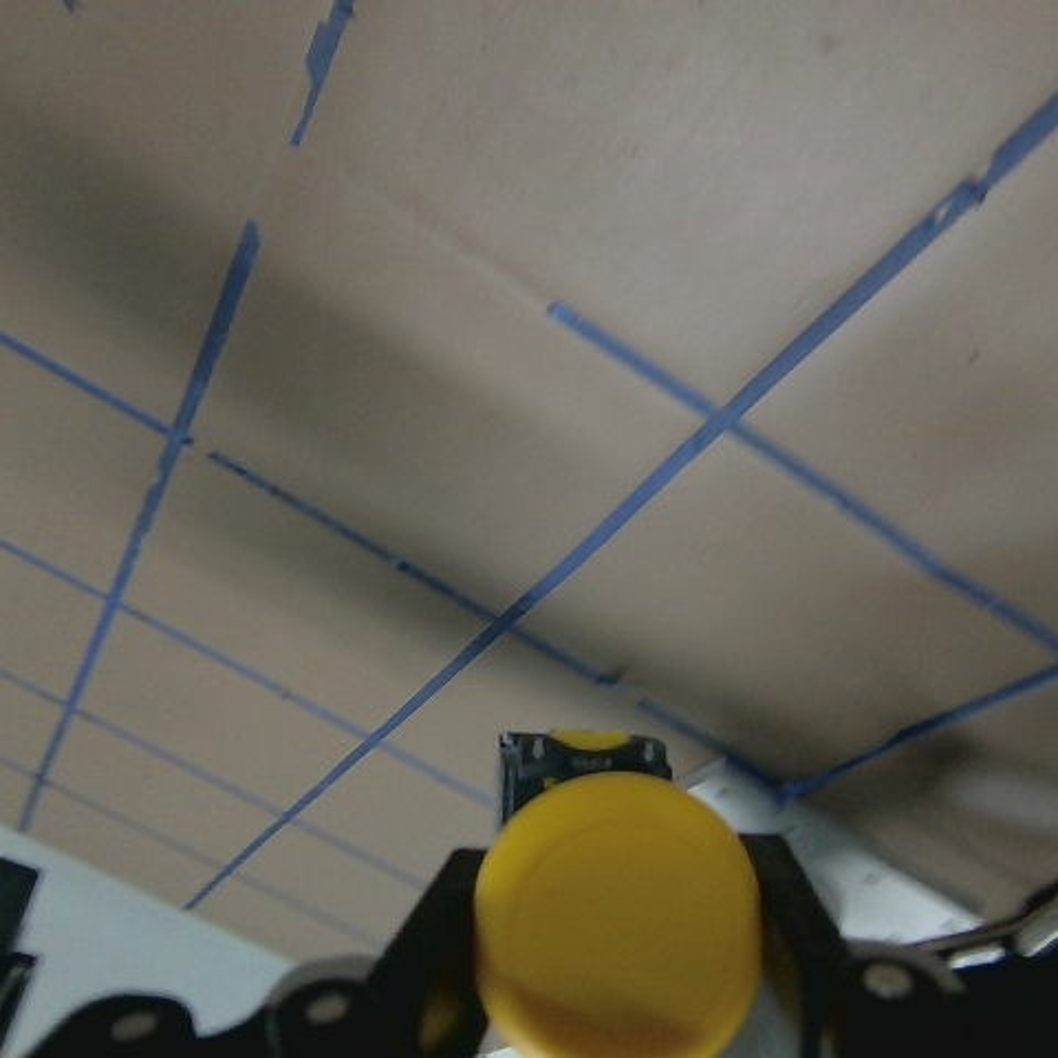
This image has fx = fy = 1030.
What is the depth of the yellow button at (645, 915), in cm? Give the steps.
True span ≈ 3.8 cm
Edges: (477, 915), (759, 915)
Span in pixels = 759 - 477 = 282 px
Depth = focal length * true span / span in pixels = 1030 * 3.8 / 282 = 13.9 cm
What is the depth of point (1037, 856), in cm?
71.7
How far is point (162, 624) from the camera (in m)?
0.82
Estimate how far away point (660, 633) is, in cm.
65.0
